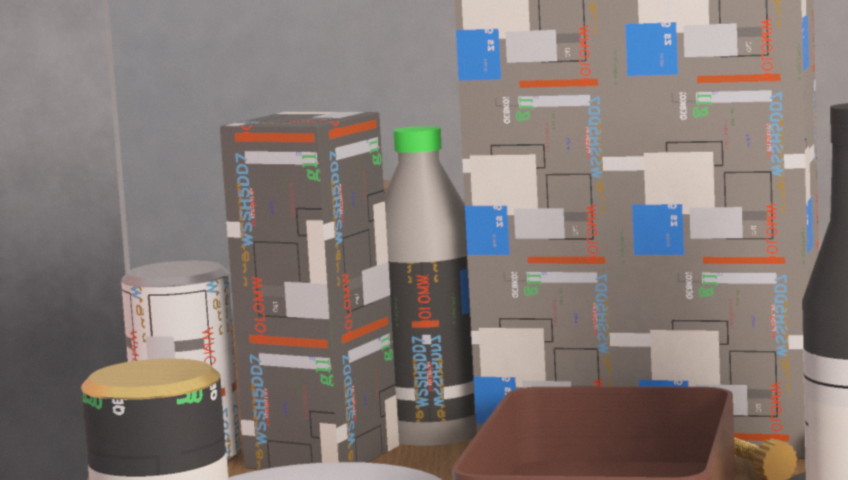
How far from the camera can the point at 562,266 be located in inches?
46.72

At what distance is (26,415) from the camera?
2.379 meters

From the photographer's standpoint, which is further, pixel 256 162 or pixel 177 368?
pixel 256 162

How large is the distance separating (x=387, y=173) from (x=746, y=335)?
9.003ft

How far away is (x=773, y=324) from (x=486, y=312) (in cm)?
17.5

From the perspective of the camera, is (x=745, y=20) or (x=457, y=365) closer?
(x=745, y=20)

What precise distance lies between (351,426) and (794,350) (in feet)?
0.880

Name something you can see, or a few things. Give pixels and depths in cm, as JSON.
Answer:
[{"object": "tray", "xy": [605, 435], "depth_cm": 116.7}, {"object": "bolt", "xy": [768, 458], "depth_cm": 111.2}]

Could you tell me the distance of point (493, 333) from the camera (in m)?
1.207

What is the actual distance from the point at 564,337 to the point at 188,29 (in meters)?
2.835

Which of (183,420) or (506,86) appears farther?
(506,86)

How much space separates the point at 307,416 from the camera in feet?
3.869

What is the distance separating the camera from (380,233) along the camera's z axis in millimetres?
1210

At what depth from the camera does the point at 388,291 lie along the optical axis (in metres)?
1.221

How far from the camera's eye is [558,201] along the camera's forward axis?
3.872 ft

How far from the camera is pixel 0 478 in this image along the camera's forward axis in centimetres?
239.3

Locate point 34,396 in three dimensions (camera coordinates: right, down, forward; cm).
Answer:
(-47.2, 19.0, 237.5)

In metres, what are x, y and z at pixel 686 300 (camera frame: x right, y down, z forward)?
(0.156, 0.036, 1.167)
